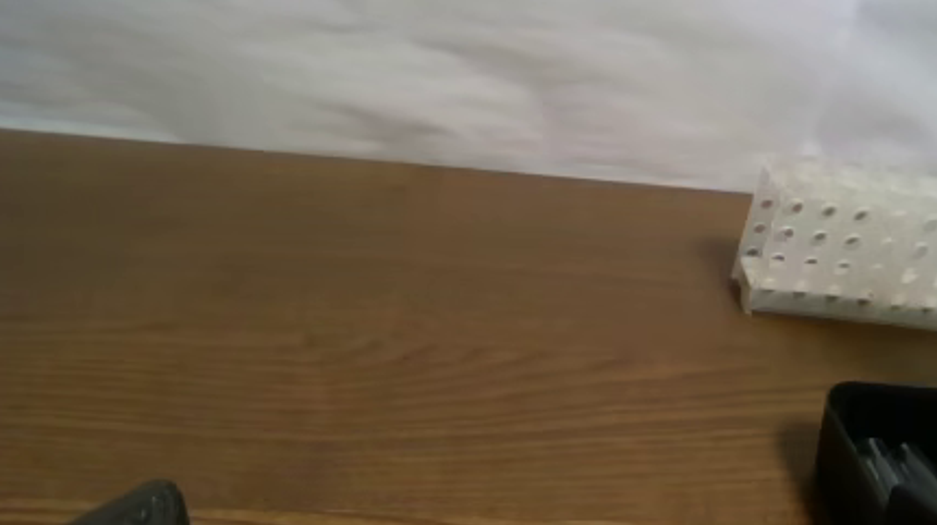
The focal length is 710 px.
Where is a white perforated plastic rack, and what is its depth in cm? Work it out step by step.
Pixel: (874, 245)
Edge pixels: (887, 323), (908, 177)
Apparent size = √((908 - 887)² + (323 - 177)²) = 148 px
True size ≈ 10.1 cm
Depth = focal length × true size / apparent size = 710 × 10.1 / 148 = 48.5 cm
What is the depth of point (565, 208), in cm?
58.4
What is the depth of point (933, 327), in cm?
48.3
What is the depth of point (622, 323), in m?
0.448
